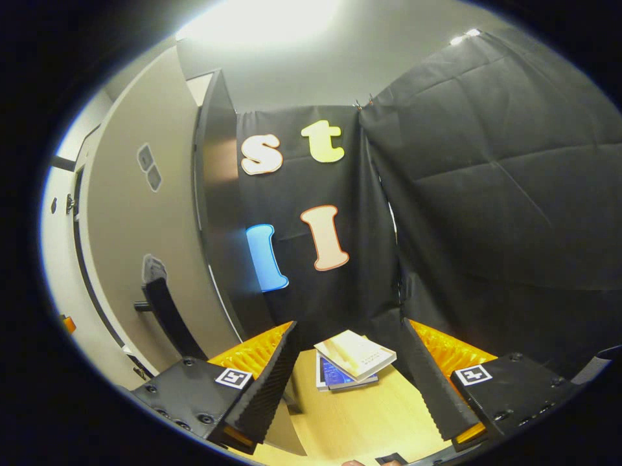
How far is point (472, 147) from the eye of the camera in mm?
404

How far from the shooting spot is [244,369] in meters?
0.080

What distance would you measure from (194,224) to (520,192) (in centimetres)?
69.6

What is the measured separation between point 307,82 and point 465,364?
1.535 metres

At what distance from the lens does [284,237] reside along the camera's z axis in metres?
0.832

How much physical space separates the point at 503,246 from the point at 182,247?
0.716m

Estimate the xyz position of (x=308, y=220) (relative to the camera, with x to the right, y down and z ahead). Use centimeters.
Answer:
(-1.3, -6.0, 86.7)

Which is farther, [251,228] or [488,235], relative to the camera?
[251,228]

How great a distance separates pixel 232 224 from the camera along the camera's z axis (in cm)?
47.5

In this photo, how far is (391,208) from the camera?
2.859ft

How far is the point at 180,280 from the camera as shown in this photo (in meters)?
0.294

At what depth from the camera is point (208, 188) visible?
33.0cm

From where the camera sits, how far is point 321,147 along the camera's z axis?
0.929 metres

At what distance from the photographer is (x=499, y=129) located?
0.296 m

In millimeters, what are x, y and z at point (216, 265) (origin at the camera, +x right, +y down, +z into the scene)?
(-160, 58, 315)

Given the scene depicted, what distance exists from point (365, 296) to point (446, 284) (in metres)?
0.392

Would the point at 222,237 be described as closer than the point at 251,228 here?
Yes

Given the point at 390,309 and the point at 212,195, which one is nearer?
the point at 212,195

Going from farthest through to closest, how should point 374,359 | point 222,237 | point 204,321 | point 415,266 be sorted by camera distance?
point 415,266 → point 374,359 → point 222,237 → point 204,321

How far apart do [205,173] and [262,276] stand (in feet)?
1.740

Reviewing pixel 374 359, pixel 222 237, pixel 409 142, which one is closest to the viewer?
pixel 222 237

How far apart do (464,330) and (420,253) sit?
39.6cm

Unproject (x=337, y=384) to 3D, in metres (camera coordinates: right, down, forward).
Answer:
(0.053, 0.511, 0.459)
